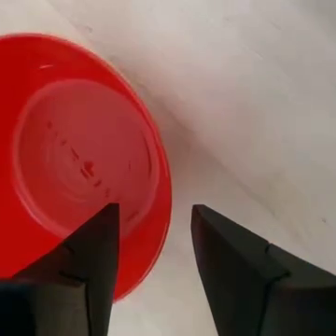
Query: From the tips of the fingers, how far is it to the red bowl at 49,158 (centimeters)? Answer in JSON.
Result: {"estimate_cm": 8.2}
